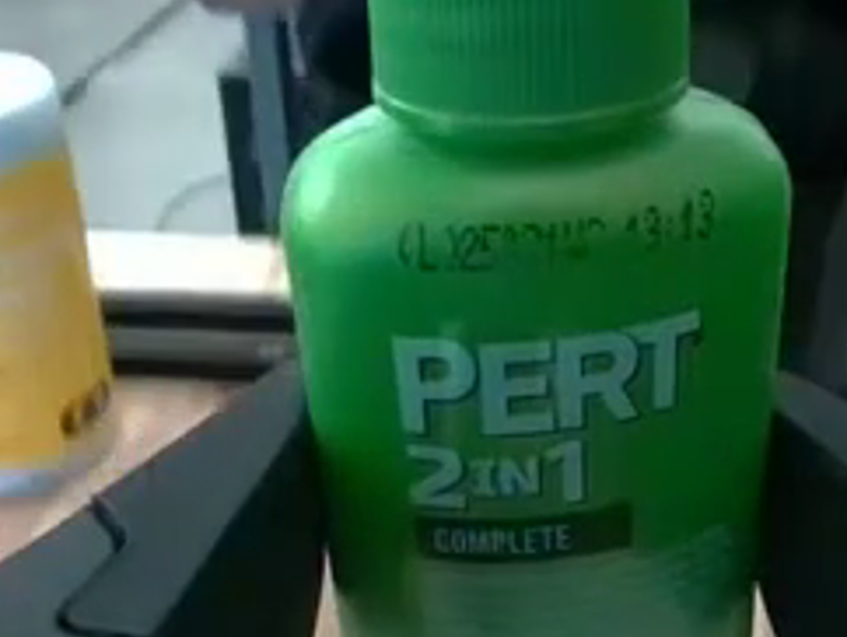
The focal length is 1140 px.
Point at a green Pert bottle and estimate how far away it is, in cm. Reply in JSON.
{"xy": [537, 215], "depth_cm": 7.7}
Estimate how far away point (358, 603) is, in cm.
9.5
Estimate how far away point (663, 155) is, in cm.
8.0
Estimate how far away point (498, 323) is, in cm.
7.9
